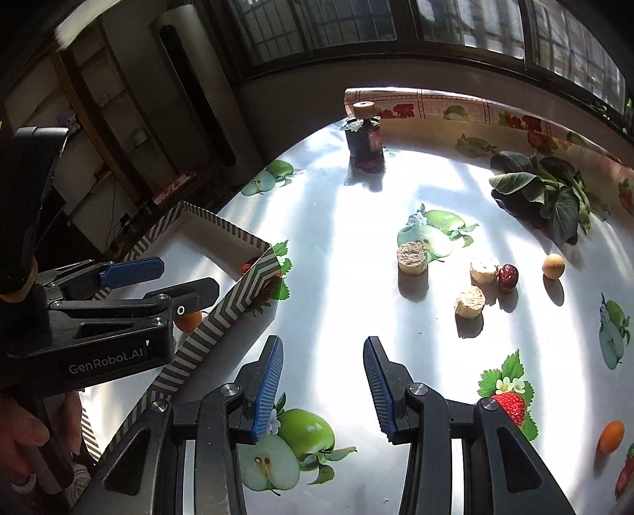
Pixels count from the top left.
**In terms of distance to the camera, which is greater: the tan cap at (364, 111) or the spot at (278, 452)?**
tan cap at (364, 111)

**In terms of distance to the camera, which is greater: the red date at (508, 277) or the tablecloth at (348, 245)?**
tablecloth

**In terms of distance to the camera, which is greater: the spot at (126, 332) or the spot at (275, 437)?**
spot at (275, 437)

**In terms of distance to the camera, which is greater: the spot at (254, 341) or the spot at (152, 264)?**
spot at (254, 341)

